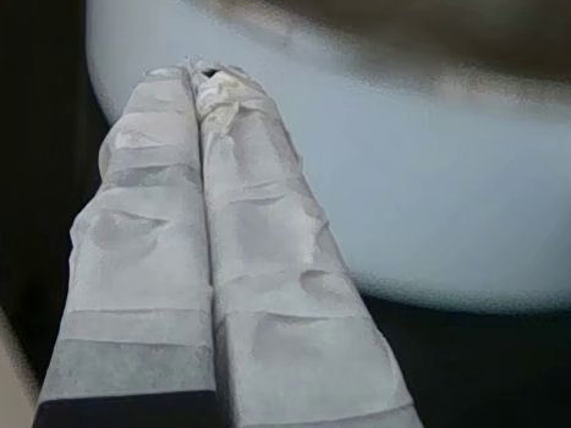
Question: Work out which of the spot at pixel (484, 4) and the spot at pixel (116, 27) is closer to the camera. Reply in plain English.
Answer: Comparing how far the spot at pixel (484, 4) and the spot at pixel (116, 27) are from the camera, the nearer is the spot at pixel (116, 27).

Question: For this image, determine the depth of the spot at pixel (320, 103). Reply in plain English.
Answer: The estimated depth of the spot at pixel (320, 103) from the camera is 25.7cm.

Question: Work out how far the spot at pixel (240, 28) is from the camera's viewpoint. Reply in plain English.
Answer: Along the camera's viewing axis, the spot at pixel (240, 28) is 25.1cm out.

Question: What is the true 3D distance from the spot at pixel (532, 389) to the spot at pixel (488, 11)? Reply in plain English.
Answer: The straight-line distance between the spot at pixel (532, 389) and the spot at pixel (488, 11) is 22.9cm.

Question: What distance is the spot at pixel (532, 389) from the camera at? Reply in plain English.
Answer: The spot at pixel (532, 389) has a depth from the camera of 30.2cm.

